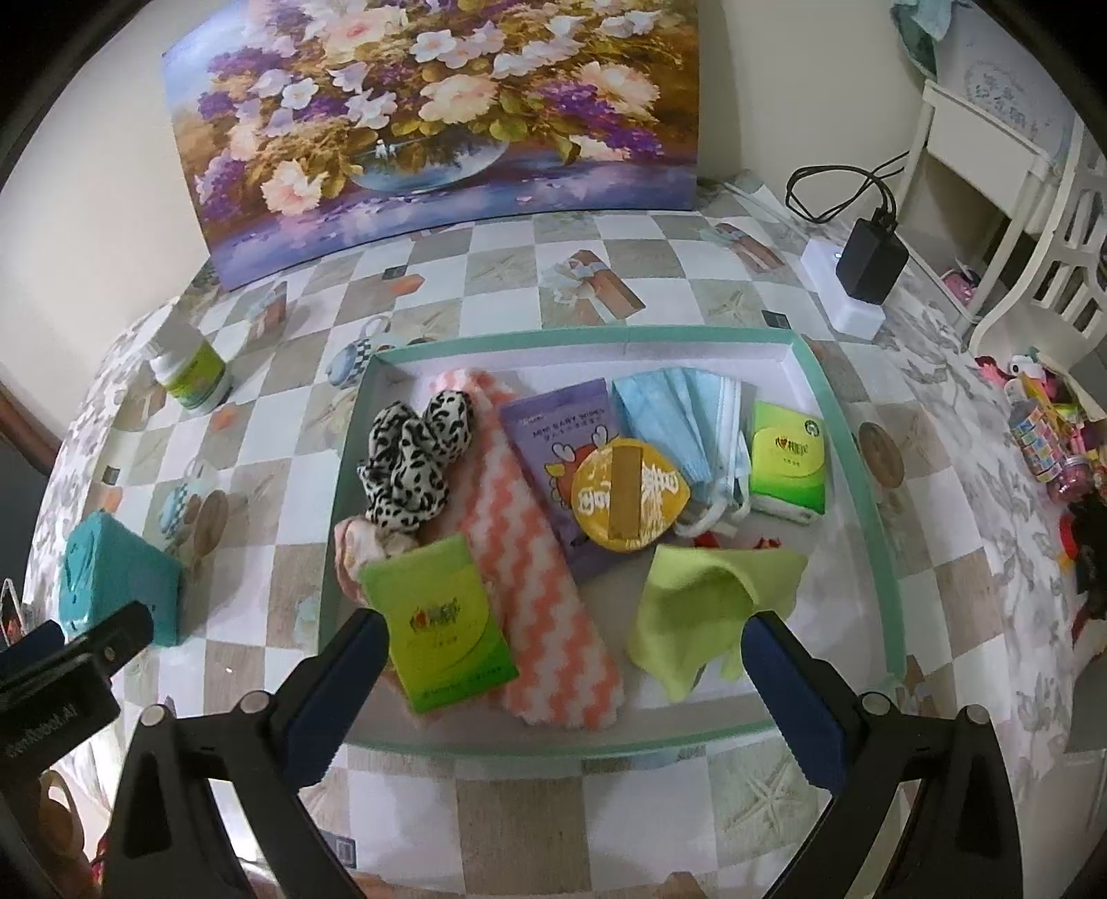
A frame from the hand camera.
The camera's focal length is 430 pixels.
On the screen, to get to the round yellow packet, which vertical direction does the pink-and-white zigzag cloth near (571,682) need to take?
A: down
B: up
B
From this view, does the round yellow packet appear wider than 100 mm?
A: Yes
B: No
B
For a robot that picked up the tray near (847,616), which way would it carry it to reach the round yellow packet, left or right in the frame?
A: right
B: left
B
Can you tell me if the tray near (847,616) is right or left of the pink-and-white zigzag cloth near (571,682) in this shot?
A: right
B: left
A
